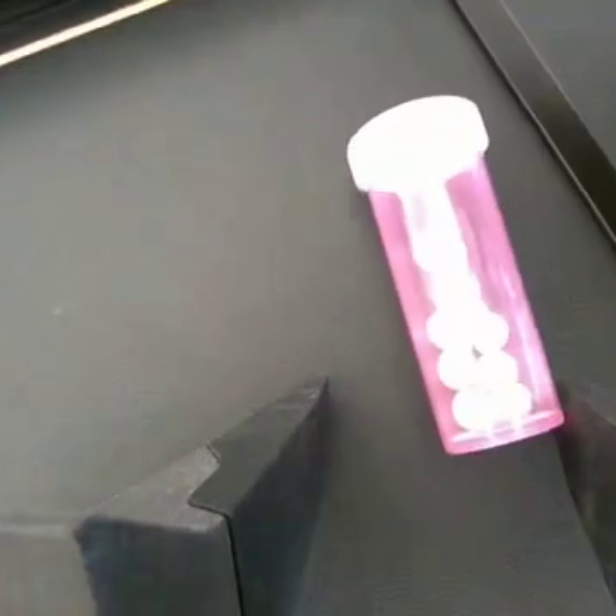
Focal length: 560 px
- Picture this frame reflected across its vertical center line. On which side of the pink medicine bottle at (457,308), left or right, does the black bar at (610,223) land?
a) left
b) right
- a
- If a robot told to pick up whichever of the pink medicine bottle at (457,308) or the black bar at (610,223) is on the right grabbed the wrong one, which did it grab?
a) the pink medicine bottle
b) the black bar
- a
